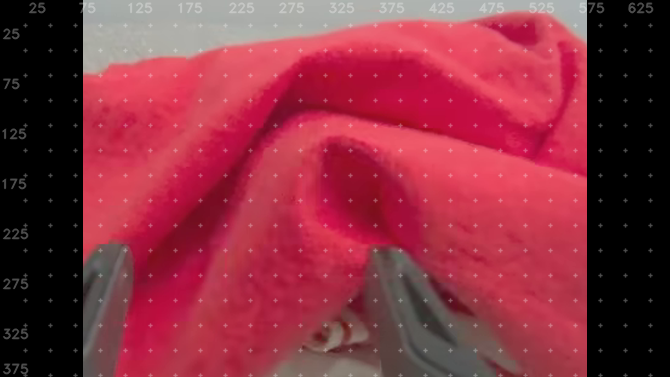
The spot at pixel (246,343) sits 131 mm from the camera.
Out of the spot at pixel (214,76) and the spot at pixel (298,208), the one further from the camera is the spot at pixel (214,76).
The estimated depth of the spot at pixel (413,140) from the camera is 133 mm.
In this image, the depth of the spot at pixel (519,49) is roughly 158 mm.
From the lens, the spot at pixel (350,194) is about 131 mm away.
